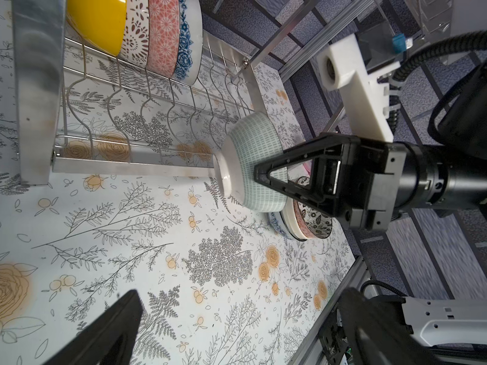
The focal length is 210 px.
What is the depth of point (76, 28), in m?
0.237
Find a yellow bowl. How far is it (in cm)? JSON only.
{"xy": [96, 18], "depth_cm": 22.2}
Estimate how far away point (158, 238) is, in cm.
27.2
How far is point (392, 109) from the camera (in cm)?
17.3
